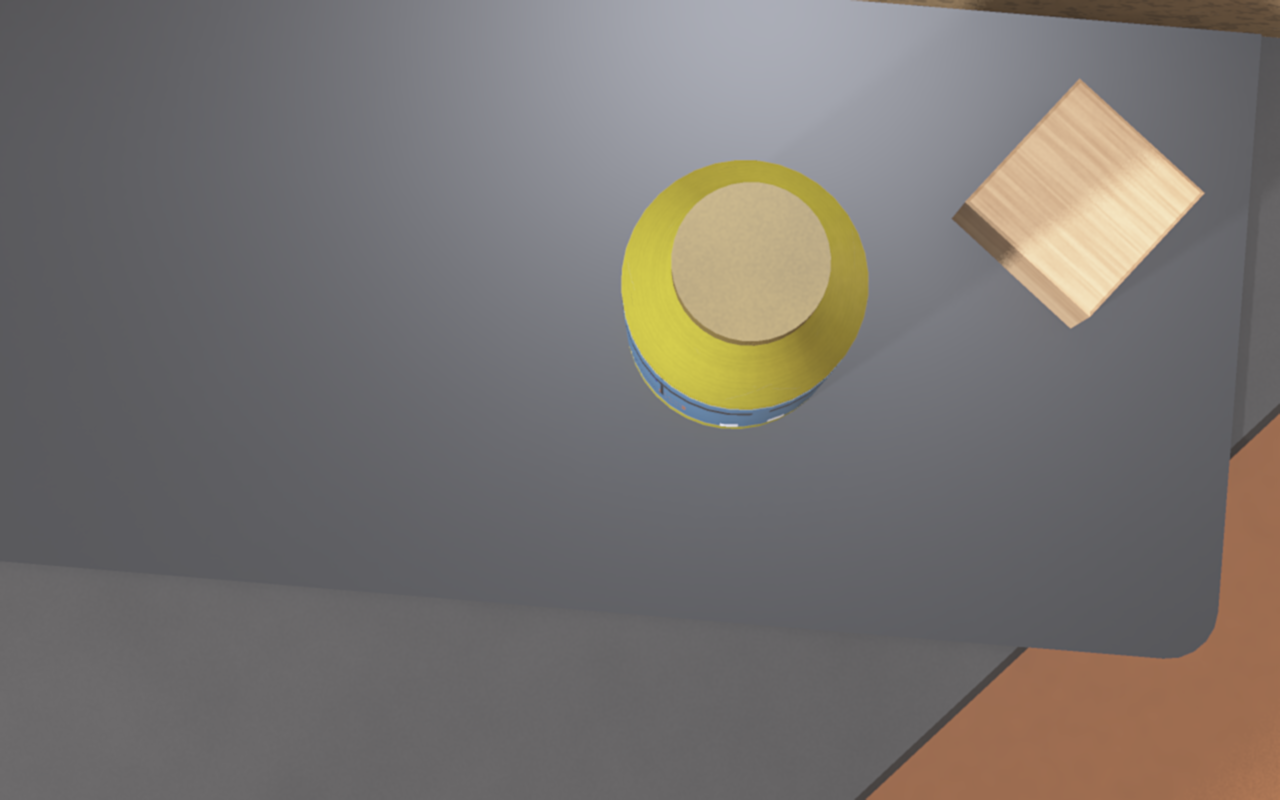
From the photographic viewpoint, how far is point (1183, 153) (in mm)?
800

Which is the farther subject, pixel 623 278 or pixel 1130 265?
pixel 1130 265

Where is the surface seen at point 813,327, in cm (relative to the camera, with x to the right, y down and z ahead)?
(3.4, -1.4, 67.0)

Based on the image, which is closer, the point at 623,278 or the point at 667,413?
the point at 623,278

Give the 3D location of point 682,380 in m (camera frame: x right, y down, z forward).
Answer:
(0.009, -0.004, 0.687)

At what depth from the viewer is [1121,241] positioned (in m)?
0.761

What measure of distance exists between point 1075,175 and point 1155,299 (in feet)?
0.166

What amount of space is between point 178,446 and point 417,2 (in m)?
0.118

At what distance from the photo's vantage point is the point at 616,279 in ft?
2.622

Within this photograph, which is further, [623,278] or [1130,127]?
[1130,127]

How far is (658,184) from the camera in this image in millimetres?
800

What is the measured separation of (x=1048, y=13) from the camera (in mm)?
798

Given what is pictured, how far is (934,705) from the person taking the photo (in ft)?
2.614

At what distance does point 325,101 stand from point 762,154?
0.103 m

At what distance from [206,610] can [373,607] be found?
0.128ft

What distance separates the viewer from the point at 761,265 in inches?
25.38

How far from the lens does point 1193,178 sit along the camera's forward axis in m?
0.800

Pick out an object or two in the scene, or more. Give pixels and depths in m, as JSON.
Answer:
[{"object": "block", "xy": [1077, 205], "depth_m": 0.762}]
